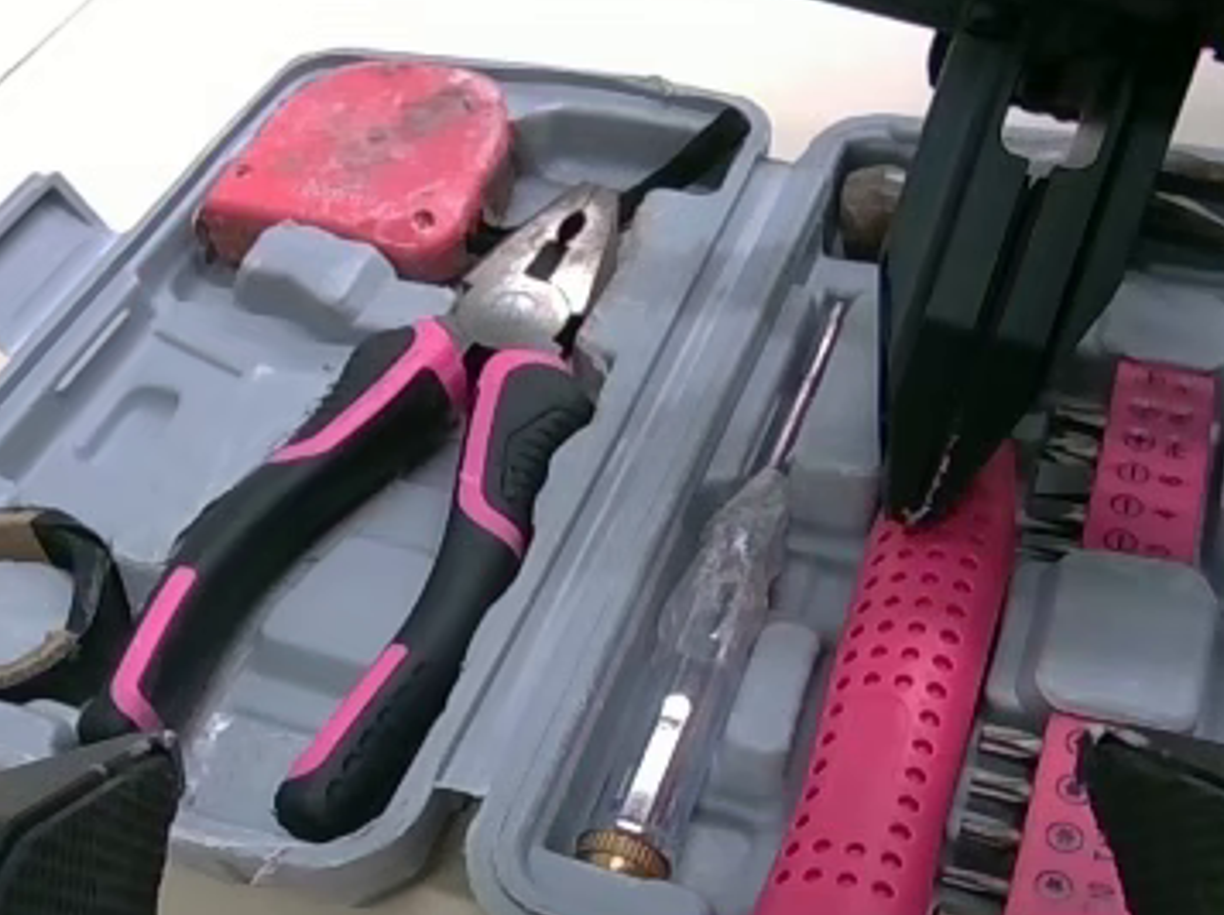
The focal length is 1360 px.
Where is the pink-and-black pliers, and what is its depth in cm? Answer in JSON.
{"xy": [509, 460], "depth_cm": 22.5}
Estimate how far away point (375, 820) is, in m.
0.20
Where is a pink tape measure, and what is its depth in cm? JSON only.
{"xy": [361, 162], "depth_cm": 27.2}
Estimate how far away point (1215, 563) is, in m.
0.21
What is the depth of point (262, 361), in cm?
25.7
